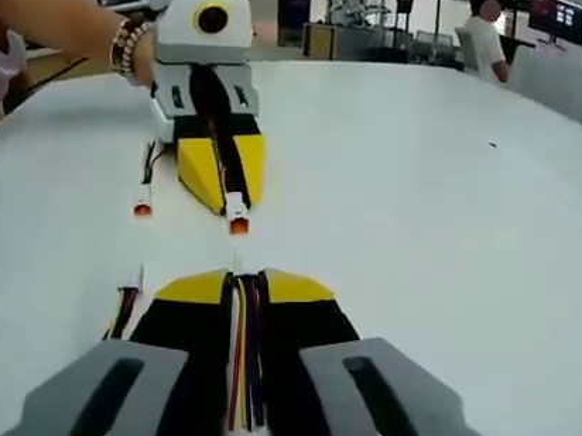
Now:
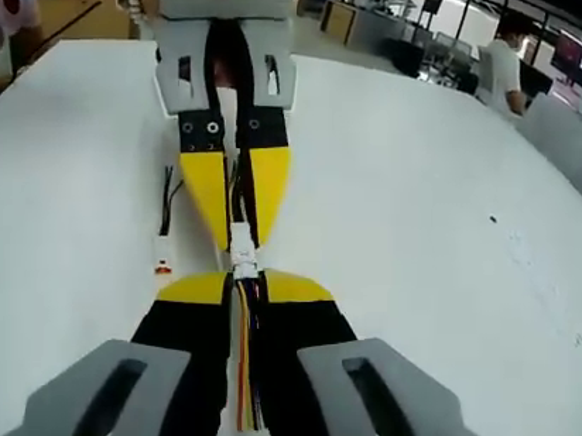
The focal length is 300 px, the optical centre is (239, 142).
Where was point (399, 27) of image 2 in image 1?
[378, 35]
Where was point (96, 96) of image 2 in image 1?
[85, 111]
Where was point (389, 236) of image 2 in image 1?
[381, 166]
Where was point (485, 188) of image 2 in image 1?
[479, 126]
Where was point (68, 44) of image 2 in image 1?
[57, 84]
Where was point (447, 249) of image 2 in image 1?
[449, 170]
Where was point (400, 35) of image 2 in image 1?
[381, 43]
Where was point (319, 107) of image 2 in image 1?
[297, 91]
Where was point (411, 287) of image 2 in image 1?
[418, 202]
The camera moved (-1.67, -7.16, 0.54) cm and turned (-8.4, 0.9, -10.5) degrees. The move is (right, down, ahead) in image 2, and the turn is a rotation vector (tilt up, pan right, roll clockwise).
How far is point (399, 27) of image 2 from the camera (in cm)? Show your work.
In image 1: (378, 35)
Lens distortion: too large to triangulate
Depth by eye: about 448.2 cm
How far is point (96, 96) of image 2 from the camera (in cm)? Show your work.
In image 1: (85, 111)
Lens distortion: too large to triangulate
Depth by eye: about 33.2 cm
